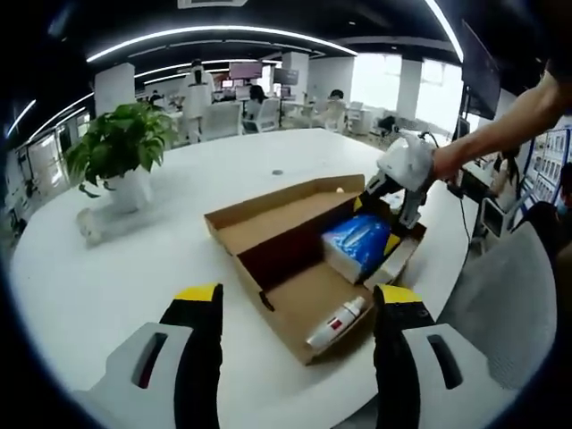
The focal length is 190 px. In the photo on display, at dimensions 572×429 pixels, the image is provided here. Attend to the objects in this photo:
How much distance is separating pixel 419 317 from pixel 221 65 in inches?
295.64

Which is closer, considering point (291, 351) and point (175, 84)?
point (291, 351)

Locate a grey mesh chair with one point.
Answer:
[500,304]

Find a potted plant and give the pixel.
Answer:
(121, 152)

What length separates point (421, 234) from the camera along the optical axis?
0.290 m

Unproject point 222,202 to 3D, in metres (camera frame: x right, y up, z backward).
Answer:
(-0.187, 0.014, -0.475)

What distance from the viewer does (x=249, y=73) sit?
103.98 inches

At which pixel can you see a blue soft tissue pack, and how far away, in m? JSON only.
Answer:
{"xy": [357, 241], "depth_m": 0.302}

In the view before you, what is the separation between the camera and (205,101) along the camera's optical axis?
2.072 m

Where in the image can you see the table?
[107,286]

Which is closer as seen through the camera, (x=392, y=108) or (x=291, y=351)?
(x=291, y=351)

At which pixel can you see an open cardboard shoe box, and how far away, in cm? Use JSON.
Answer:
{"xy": [268, 269], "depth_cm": 27.6}

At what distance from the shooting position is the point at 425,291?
0.885 feet

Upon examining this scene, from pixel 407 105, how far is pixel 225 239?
538.4cm

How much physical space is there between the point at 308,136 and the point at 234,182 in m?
0.695

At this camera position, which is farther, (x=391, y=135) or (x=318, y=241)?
(x=391, y=135)

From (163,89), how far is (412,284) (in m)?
7.384

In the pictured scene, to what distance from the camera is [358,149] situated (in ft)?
3.087

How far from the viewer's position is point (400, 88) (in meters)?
3.730

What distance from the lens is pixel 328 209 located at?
0.320 m

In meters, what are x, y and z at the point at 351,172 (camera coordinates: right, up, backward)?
(0.215, 0.134, -0.681)

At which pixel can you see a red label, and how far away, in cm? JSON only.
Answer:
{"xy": [336, 323], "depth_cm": 21.1}

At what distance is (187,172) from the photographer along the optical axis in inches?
24.32
